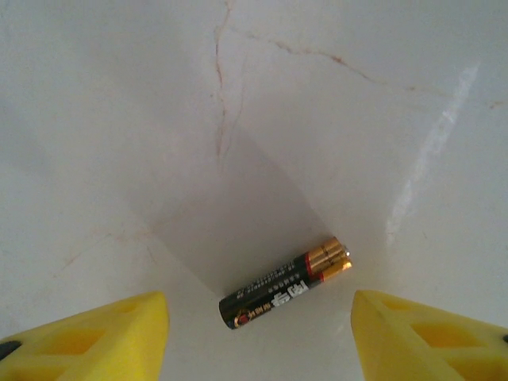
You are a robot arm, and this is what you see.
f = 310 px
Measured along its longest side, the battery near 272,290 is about 4 cm.
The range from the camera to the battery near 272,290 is 9 cm.
